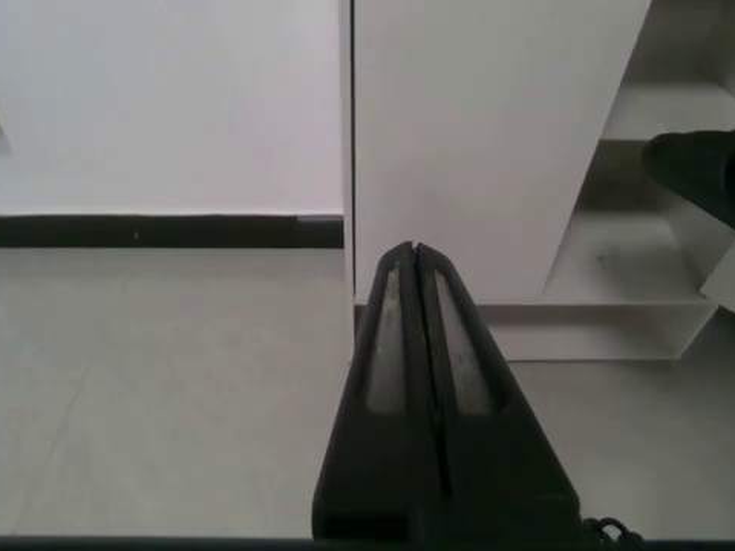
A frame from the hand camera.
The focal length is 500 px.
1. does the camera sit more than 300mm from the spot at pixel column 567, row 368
Yes.
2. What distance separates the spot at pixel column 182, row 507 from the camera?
About 626mm.
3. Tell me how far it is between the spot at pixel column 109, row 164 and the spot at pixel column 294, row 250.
About 341mm.
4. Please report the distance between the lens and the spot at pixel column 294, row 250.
About 931mm.
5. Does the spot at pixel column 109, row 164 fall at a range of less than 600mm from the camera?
No.
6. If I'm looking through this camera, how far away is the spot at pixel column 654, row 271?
About 748mm.
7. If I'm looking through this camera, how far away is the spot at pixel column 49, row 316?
About 827mm.
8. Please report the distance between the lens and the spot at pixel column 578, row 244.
About 778mm.
